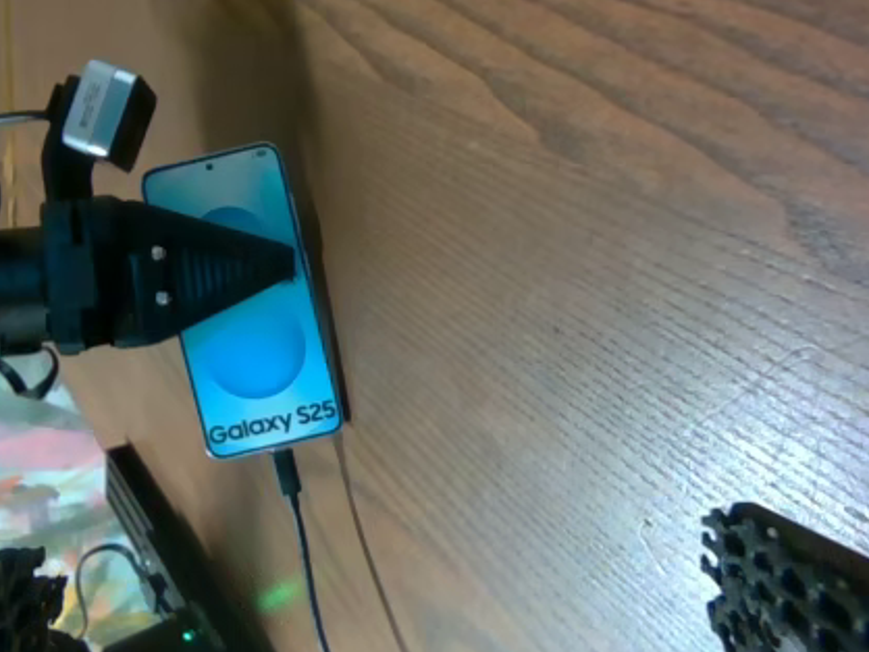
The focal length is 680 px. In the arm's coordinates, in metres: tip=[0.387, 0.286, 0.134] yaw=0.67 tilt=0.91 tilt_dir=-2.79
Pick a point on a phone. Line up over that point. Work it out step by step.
Phone: pixel (256, 349)
Going straight down, the gripper lands at: (759, 407)
Gap right in the picture ~ -0.212 m
Gap up in the picture ~ -0.015 m (as if seen from straight overhead; perspective puts the point's pixel above the landing spot)
Picture right, in the arm's axes = (cos(yaw), sin(yaw)) = (cos(0.67), sin(0.67)) = (0.784, 0.621)
Picture up, in the arm's axes = (-sin(yaw), cos(yaw)) = (-0.621, 0.784)
Move = gap right * picture right + gap up * picture up = -0.212 * (0.784, 0.621) + (-0.015) * (-0.621, 0.784) = (-0.157, -0.143) m
Goal = tip + move = (0.387, 0.286) + (-0.157, -0.143) = (0.230, 0.143) m
Length of the move = sqrt((-0.157)**2 + (-0.143)**2) = 0.212 m
Lined up before moving (within 0.02 m)? 0.212 >= 0.02, so no
